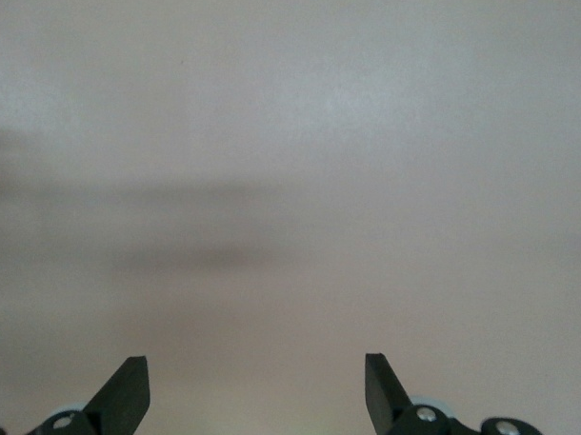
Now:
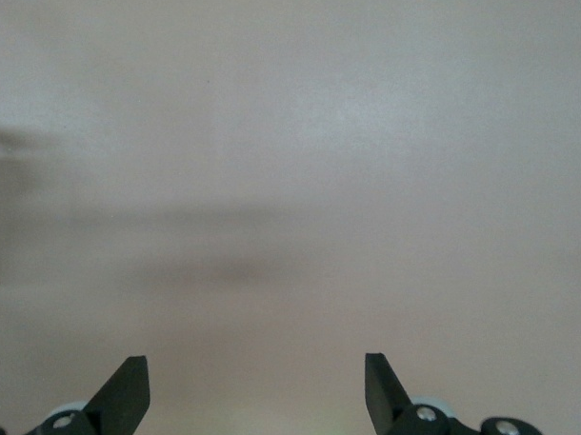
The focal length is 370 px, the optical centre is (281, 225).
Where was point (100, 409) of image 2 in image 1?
on the gripper
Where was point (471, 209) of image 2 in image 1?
[468, 209]
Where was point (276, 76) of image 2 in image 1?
[259, 58]
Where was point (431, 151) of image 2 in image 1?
[428, 146]
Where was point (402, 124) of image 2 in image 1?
[397, 115]
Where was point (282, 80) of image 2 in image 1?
[265, 63]
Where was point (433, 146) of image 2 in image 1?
[430, 140]
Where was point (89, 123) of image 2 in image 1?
[45, 106]
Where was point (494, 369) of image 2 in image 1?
[485, 375]
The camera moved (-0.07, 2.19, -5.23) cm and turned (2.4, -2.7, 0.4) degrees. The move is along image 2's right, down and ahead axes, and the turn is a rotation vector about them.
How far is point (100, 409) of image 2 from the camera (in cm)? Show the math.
Match in image 1: it moves with the camera, so can't triangulate
Depth by eye ≈ 11.9 cm
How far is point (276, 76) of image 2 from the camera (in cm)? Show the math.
Match in image 1: (259, 58)
Lens distortion: small
Without the rotation = (259, 58) rotated by (-2.4, 2.7, -0.4) degrees = (276, 77)
Disparity in y = 77 − 76 = 1 px, too small to triangulate
Depth by eye ≈ 56.9 cm
